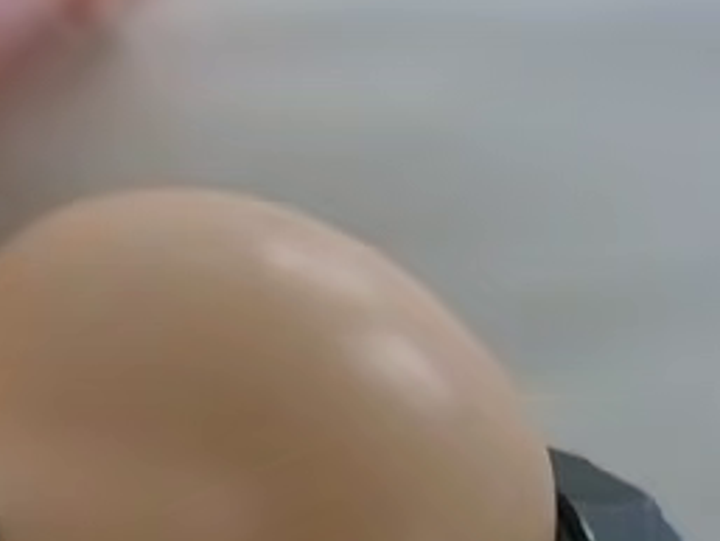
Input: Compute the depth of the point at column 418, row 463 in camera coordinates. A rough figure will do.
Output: Roughly 3 inches
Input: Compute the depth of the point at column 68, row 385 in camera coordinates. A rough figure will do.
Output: Roughly 3 inches
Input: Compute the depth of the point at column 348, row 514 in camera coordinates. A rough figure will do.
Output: Roughly 3 inches
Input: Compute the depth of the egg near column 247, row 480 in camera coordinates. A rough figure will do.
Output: Roughly 3 inches
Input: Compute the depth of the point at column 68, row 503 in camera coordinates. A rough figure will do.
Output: Roughly 3 inches
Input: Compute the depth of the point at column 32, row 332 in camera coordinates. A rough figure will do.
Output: Roughly 3 inches
